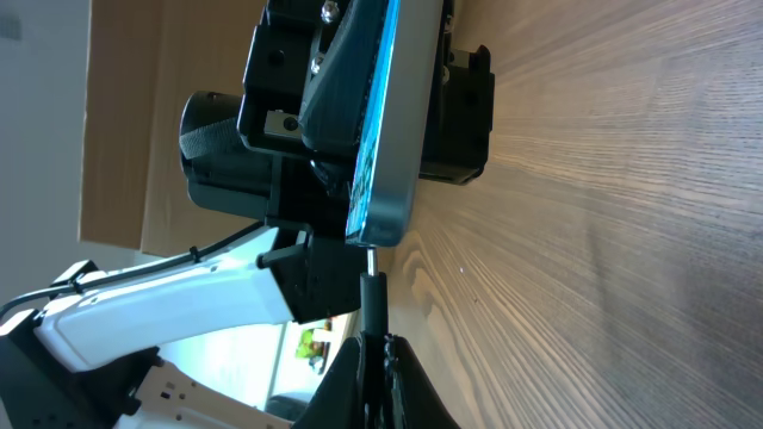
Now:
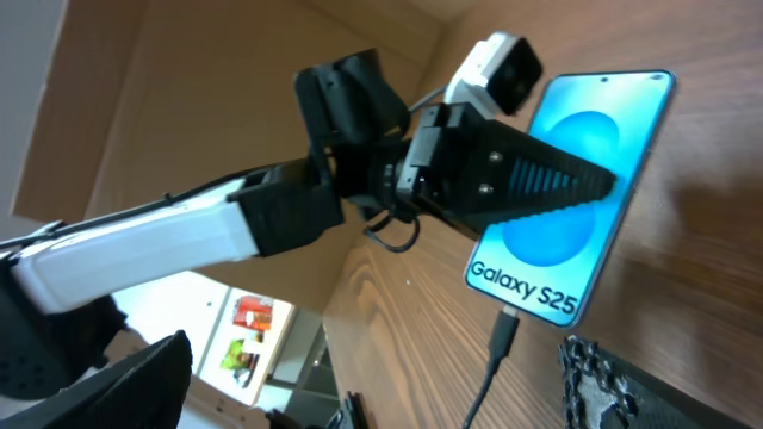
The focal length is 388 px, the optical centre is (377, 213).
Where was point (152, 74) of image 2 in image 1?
[179, 85]
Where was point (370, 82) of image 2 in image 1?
moved
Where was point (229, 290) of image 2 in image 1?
hidden
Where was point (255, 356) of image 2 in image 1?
[326, 344]
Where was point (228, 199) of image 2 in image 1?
moved
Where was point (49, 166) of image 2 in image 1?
[103, 190]
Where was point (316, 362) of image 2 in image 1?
hidden
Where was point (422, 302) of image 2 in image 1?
[479, 291]
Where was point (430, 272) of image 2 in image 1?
[484, 257]
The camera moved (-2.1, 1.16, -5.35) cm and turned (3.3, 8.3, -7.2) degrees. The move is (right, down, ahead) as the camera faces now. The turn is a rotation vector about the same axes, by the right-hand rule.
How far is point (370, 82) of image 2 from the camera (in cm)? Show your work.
In image 1: it moved, so can't triangulate
Depth by eye ≈ 27.9 cm
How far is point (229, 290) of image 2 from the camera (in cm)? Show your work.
In image 1: hidden, so can't triangulate
Depth by eye ≈ 225.8 cm
